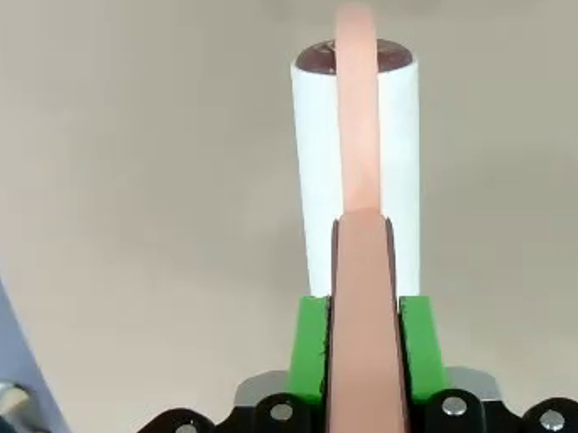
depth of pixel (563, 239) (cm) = 44.0
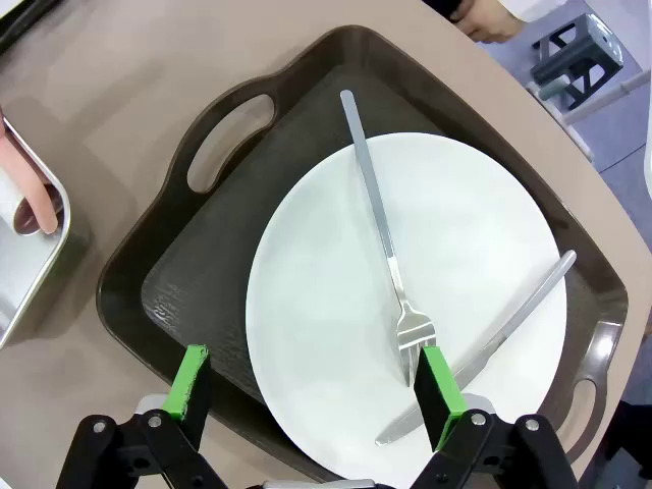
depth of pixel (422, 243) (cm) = 25.8
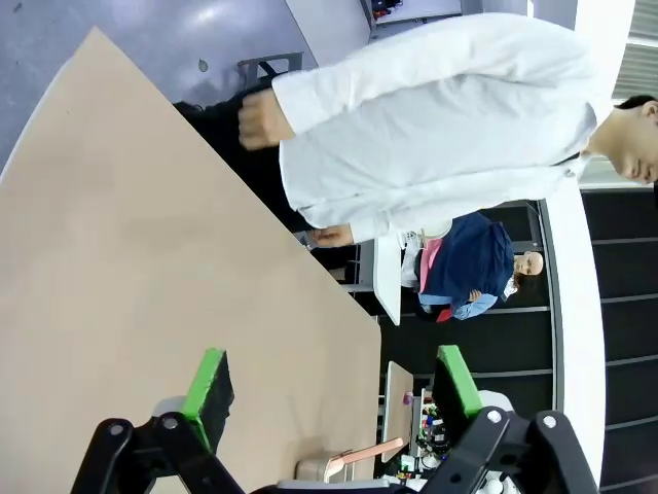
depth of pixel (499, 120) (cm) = 55.4
